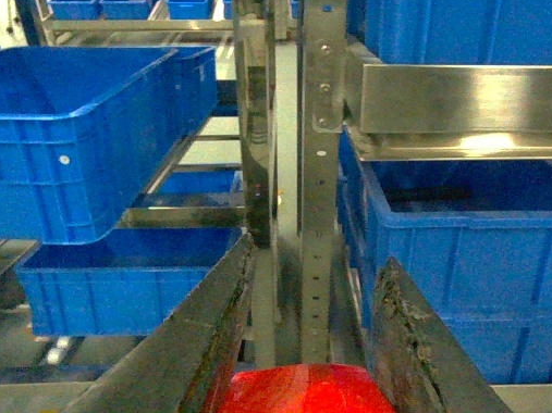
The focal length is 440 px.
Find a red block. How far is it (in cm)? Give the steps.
Position in the image: (301, 392)
Edges: (229, 388), (378, 388)
Apparent size = 378 - 229 = 149 px
Real size ≈ 2.7 cm
Depth = focal length × real size / apparent size = 440 × 2.7 / 149 = 8.0 cm
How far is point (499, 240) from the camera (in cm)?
60.7
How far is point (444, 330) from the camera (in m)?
0.073
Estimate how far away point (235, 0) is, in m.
0.489
